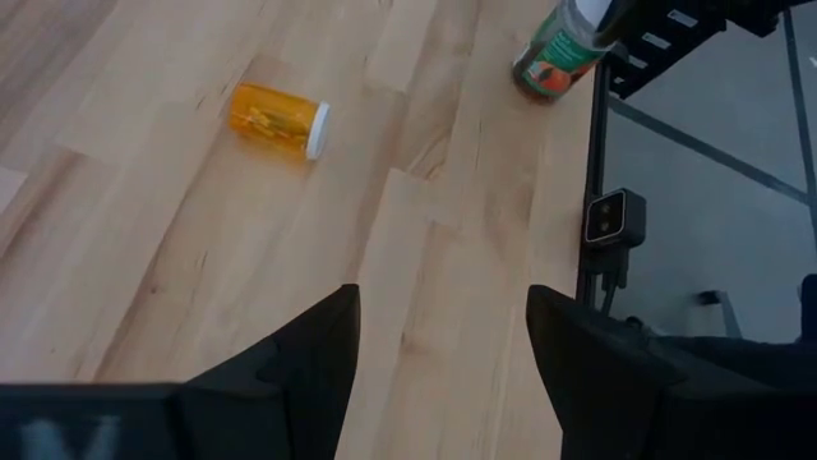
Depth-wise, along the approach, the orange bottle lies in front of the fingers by 8 inches.
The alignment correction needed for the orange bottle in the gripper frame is 4 inches left and 1 inch up.
